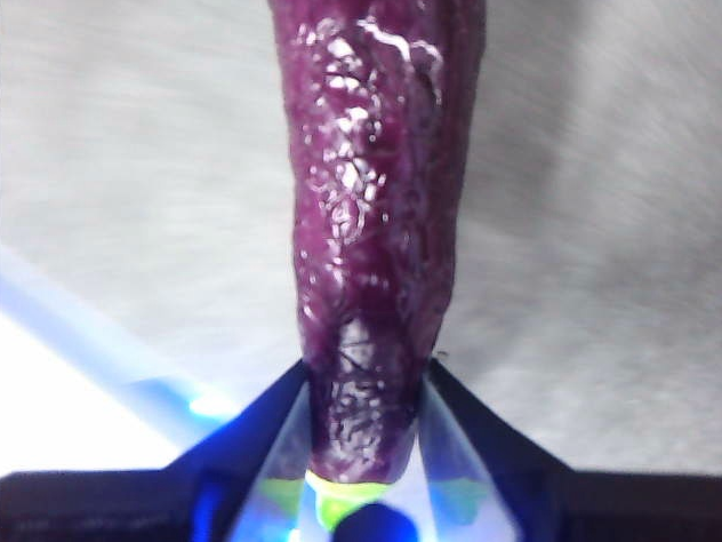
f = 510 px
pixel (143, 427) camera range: 8.4 inches.
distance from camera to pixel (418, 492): 7.1 inches.
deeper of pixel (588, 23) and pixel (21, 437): Pixel (21, 437).
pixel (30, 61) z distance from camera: 8.1 inches.
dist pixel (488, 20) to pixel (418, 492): 6.1 inches.
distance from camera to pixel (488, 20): 6.0 inches.
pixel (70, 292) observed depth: 8.5 inches.
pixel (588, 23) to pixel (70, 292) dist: 8.4 inches.
